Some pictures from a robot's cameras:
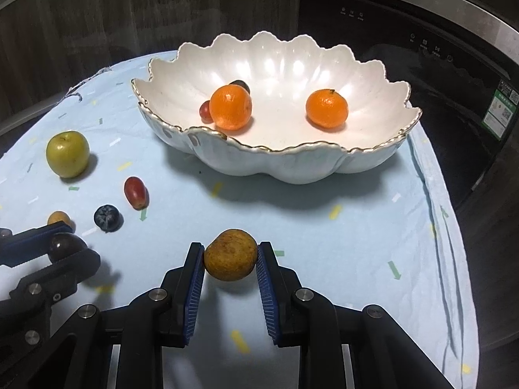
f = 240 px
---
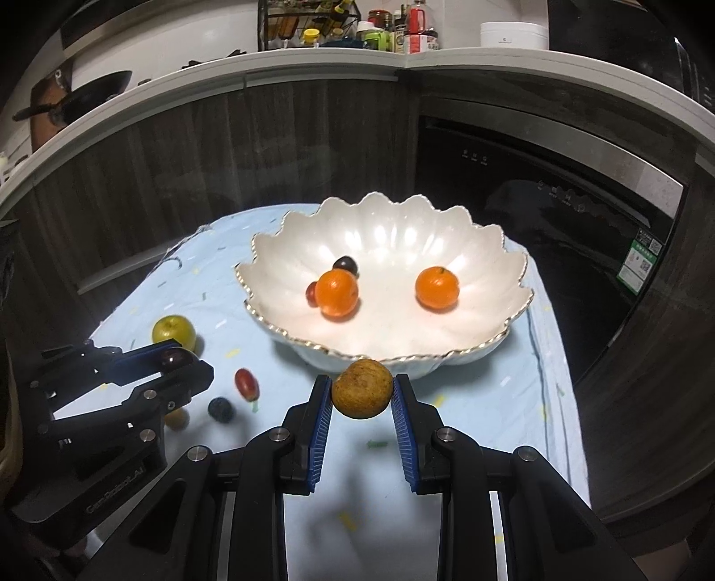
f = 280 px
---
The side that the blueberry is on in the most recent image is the left.
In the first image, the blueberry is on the left.
